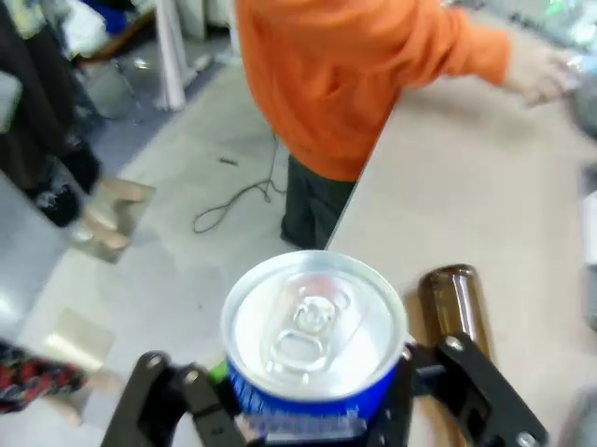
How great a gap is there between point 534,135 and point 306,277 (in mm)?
498

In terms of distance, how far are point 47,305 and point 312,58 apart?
1386mm

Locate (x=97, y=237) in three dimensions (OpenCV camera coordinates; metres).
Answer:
(-0.818, 0.031, 1.197)

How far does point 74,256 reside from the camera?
1217 mm

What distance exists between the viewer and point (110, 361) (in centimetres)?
102.3

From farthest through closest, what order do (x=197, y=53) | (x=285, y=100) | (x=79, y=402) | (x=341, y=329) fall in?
(x=197, y=53) → (x=79, y=402) → (x=285, y=100) → (x=341, y=329)

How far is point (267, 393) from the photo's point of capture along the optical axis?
81 mm

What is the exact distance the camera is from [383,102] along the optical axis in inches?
17.22

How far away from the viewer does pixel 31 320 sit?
105.5cm

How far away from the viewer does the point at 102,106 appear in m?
1.680

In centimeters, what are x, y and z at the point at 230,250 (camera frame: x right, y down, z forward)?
(-26.5, 8.3, 127.4)

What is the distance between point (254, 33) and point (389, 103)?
20.9cm

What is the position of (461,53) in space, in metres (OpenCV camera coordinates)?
(0.181, -0.198, 0.314)

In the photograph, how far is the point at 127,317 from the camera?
1.114 metres

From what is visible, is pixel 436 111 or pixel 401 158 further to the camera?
pixel 436 111

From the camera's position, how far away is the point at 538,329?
0.276 m

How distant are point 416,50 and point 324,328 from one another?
322 mm

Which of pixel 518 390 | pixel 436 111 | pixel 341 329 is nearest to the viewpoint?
pixel 341 329

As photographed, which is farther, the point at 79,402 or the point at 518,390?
the point at 79,402

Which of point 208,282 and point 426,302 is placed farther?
point 208,282

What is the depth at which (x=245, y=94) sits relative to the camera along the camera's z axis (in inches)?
68.97

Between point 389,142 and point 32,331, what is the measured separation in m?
1.472

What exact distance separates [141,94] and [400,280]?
6.502 ft
